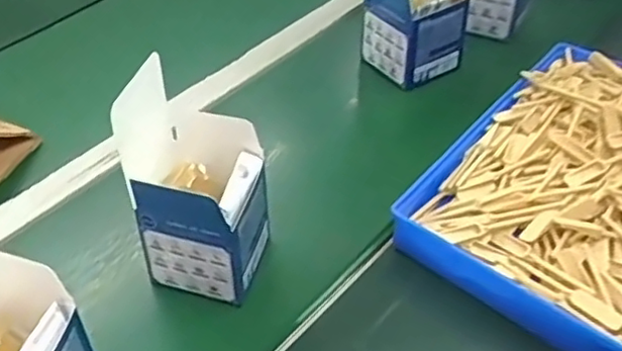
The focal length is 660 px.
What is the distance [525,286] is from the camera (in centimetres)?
51.1

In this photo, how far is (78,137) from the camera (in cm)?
99.9

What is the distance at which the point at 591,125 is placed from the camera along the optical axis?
2.014 ft

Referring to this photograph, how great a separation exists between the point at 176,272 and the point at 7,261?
145mm

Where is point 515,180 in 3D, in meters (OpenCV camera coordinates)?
(0.167, 0.001, 0.590)

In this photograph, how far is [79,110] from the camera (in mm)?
992

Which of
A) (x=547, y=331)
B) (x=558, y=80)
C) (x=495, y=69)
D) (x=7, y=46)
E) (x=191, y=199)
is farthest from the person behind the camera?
(x=7, y=46)

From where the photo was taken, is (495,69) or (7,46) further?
(7,46)

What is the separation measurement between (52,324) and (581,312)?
0.35 metres

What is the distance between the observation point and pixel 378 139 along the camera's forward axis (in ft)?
2.73

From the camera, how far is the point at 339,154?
86.8cm

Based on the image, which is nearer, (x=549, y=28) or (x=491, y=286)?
(x=491, y=286)

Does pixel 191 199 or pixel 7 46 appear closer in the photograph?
pixel 191 199

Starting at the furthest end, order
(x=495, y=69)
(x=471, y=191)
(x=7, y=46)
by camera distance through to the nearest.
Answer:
1. (x=7, y=46)
2. (x=495, y=69)
3. (x=471, y=191)

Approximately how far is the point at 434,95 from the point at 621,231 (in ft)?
0.90

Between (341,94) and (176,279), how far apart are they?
678 mm

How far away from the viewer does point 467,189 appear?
587mm

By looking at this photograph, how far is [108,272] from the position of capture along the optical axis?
55.2cm

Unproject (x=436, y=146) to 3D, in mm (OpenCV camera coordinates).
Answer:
(147, -39, 832)

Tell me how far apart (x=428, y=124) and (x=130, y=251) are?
1.302 feet

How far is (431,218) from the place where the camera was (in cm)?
56.9

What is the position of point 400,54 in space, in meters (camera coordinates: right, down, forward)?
(0.092, -0.131, 0.711)

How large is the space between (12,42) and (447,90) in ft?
2.01
